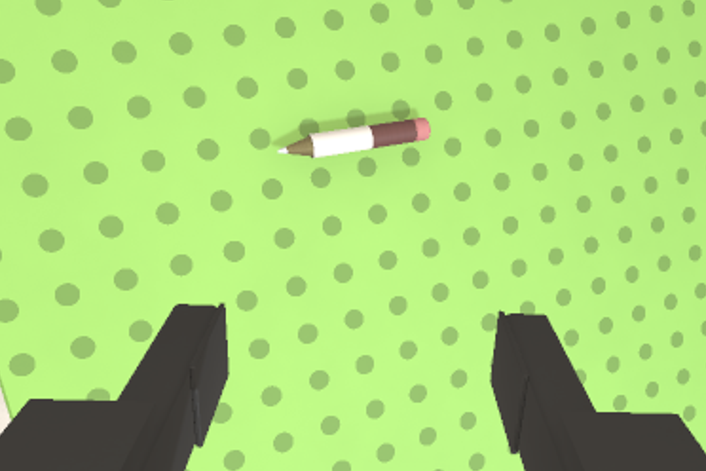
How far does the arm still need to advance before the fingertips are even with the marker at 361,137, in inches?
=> Still 9.0 inches.
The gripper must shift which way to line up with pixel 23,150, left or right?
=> Pretty sure it's left.
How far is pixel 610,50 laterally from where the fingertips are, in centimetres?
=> From here, 16.5 centimetres right.
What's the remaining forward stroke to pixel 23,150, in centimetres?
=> 18.6 centimetres in the pointing direction.
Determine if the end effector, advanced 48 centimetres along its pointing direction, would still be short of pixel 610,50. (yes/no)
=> no
